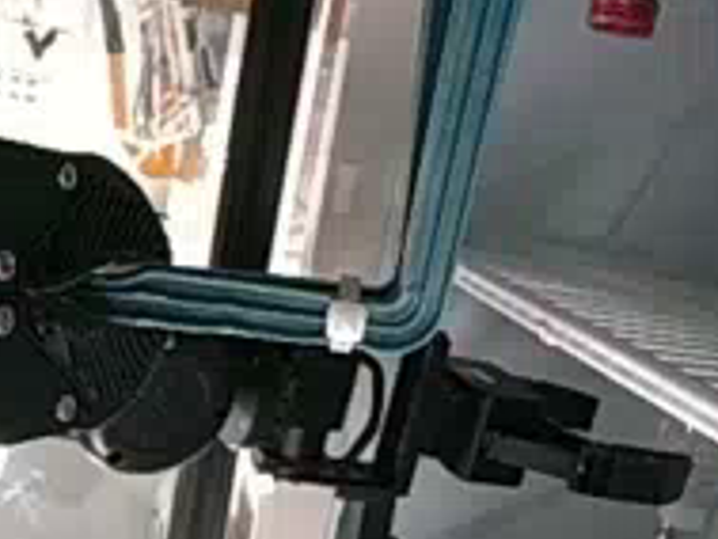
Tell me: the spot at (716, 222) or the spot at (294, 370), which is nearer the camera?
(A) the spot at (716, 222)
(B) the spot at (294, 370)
(B) the spot at (294, 370)

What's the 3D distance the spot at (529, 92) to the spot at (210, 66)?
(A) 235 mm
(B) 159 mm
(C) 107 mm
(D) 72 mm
(A) 235 mm

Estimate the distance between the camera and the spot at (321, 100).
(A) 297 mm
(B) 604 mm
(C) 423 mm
(B) 604 mm

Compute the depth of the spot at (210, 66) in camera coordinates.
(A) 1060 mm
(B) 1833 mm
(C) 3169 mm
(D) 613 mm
(D) 613 mm

